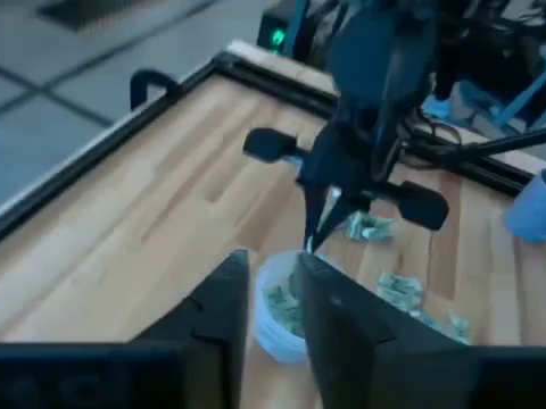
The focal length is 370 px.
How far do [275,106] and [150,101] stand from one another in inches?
9.83

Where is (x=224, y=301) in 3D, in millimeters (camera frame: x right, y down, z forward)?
(-10, 20, 74)

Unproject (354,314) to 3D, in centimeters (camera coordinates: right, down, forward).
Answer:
(1.5, 2.1, 7.1)

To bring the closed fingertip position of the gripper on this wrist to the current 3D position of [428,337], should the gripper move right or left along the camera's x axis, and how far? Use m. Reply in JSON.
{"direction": "right", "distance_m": 0.025}

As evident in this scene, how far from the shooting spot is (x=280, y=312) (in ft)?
1.218

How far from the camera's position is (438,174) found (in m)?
0.721

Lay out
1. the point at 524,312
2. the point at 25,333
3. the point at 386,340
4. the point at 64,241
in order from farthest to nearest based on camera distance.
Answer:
the point at 524,312
the point at 64,241
the point at 25,333
the point at 386,340

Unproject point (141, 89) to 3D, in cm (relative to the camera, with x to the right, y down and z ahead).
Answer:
(-25.0, -21.9, 68.2)

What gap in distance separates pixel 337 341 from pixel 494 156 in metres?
0.838

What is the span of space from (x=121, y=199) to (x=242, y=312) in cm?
46.9

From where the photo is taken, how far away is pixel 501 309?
1.738 ft

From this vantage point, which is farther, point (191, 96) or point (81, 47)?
point (81, 47)

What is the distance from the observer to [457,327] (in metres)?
0.487

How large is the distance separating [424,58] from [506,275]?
0.472 m

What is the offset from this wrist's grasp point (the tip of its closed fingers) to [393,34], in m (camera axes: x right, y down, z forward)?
(0.074, -0.127, 0.129)

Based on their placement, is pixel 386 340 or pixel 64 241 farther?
pixel 64 241

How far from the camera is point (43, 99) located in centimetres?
194.3

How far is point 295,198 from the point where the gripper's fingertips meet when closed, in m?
0.478

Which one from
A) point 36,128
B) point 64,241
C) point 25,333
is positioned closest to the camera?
point 25,333

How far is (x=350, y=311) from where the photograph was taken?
7.3cm

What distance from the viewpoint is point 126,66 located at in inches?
92.54

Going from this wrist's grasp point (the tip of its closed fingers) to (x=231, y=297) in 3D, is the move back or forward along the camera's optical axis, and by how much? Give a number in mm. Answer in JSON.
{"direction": "back", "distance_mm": 34}

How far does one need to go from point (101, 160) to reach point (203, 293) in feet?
1.761

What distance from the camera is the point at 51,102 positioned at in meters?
1.936

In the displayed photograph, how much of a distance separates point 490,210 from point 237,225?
1.528 ft

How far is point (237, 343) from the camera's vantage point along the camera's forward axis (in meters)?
0.080
